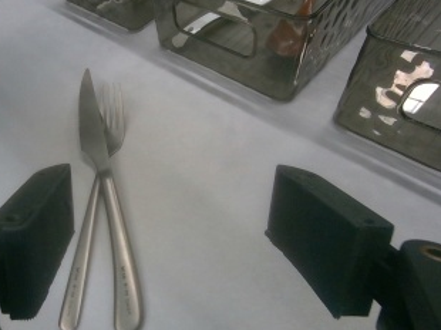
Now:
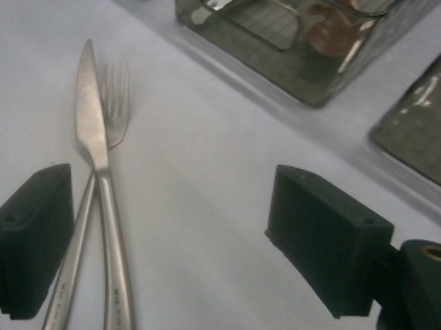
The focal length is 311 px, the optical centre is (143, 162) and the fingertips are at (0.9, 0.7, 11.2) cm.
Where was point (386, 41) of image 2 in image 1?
[335, 40]
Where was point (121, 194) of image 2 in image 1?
[122, 192]
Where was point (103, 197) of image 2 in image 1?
[107, 194]
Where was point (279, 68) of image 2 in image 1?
[249, 73]
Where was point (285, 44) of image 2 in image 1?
[250, 52]
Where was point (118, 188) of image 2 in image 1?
[120, 187]
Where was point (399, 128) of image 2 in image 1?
[357, 110]
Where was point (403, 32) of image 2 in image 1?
[353, 32]
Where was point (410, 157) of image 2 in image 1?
[370, 132]
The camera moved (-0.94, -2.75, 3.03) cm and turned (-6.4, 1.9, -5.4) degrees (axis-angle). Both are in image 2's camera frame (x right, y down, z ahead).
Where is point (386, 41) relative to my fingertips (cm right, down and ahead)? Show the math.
Match in image 1: (335, 40)
Lens distortion: small
Corrected for the turn = (335, 40) rotated by (6.4, -1.9, 5.4) degrees = (342, 20)
Parallax in x = 342 - 386 = -44 px
Pixels from centre = 342 - 143 = 199 px
Depth = (focal length * move right - pixels from centre * move ahead) / parallax = (311 * (-0.94) - 199 * 3.03) / (-44) = (-292.34 - 602.97) / (-44) = -895.31 / (-44) = 20.3 cm
Right of the camera ~ 16.1 cm
Down from the camera ~ -8.0 cm
Offset = (right, down, depth) - fingertips = (16.1, -8.0, 20.3) - (0.9, 0.7, 11.2) = (15.2, -8.7, 9.1) cm
Is that point where the fingertips would close? no
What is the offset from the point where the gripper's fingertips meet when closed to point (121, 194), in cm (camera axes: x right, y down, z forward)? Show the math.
Match in image 1: (122, 192)
Lens distortion: small
Corrected for the turn = (122, 192) rotated by (6.4, -1.9, 5.4) degrees = (111, 155)
Parallax in y = 155 - 194 = -39 px
Pixels from centre = 155 - 162 = -7 px
Depth = (focal length * move down - pixels from centre * move ahead) / parallax = (311 * (-2.75) - (-7) * 3.03) / (-39) = (-855.25 - (-21.21)) / (-39) = -834.04 / (-39) = 21.4 cm
Right of the camera = (x - centre x) * depth / focal length = (121 - 143) * 21.4 / 311 = -1.5 cm
Down from the camera = (y - centre y) * depth / focal length = (194 - 162) * 21.4 / 311 = 2.2 cm
Offset = (right, down, depth) - fingertips = (-1.5, 2.2, 21.4) - (0.9, 0.7, 11.2) = (-2.4, 1.5, 10.2) cm
Is that point where the fingertips would close? no
